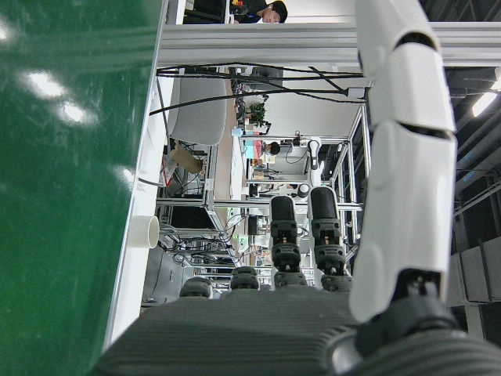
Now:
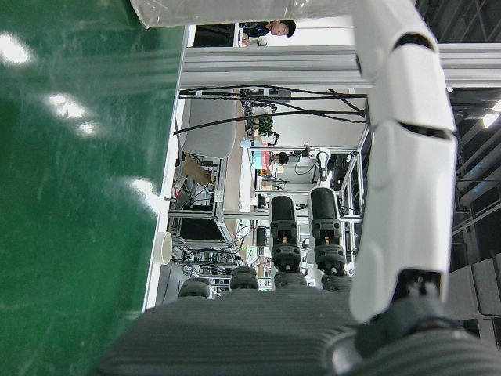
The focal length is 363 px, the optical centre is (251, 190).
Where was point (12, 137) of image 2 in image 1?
out of view
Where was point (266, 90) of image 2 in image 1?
[252, 68]
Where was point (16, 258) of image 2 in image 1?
out of view
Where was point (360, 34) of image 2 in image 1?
on the gripper
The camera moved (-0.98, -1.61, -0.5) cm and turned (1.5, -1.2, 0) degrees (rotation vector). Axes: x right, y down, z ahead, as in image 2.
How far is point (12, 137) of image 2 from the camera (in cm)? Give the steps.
In image 1: out of view, so can't triangulate
Depth ≈ 12.8 cm
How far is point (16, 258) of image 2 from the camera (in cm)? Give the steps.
In image 1: out of view, so can't triangulate
Depth ≈ 13.3 cm
